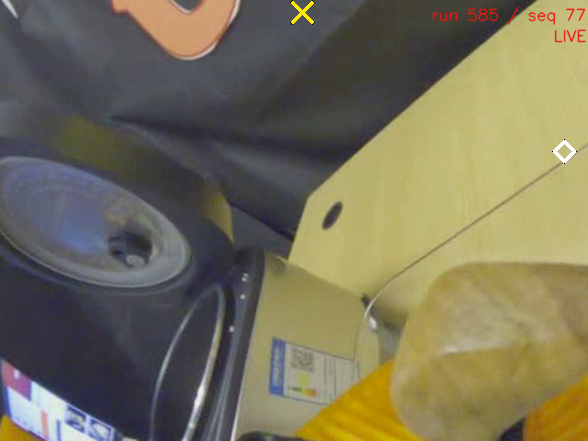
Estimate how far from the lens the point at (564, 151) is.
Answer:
32.2cm
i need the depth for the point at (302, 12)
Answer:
63.2cm
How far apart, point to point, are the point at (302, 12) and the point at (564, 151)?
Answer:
48.8cm
